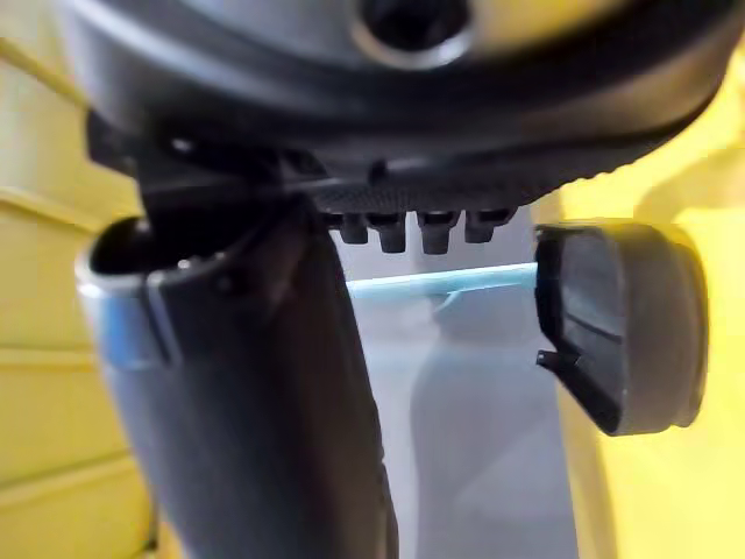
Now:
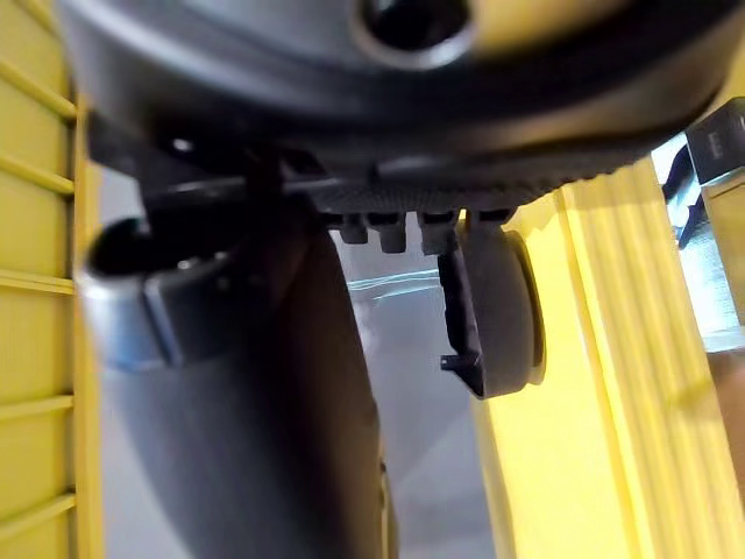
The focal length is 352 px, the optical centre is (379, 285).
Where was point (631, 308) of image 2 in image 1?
out of view
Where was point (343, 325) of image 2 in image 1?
on the gripper
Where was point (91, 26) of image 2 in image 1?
on the gripper
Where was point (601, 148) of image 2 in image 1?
on the gripper
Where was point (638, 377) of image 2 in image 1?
out of view
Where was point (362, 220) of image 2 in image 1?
on the gripper
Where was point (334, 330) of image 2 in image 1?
on the gripper
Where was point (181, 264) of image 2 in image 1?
on the gripper
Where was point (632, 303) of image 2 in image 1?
out of view
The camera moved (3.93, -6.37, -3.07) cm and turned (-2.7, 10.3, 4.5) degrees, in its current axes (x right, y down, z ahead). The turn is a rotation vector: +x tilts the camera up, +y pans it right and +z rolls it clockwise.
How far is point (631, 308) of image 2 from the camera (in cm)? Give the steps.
Same point in image 1: out of view, so can't triangulate
Estimated depth ~ 12.4 cm
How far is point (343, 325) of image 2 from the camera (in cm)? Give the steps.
Same point in image 1: it moves with the camera, so can't triangulate
Estimated depth ~ 7.5 cm
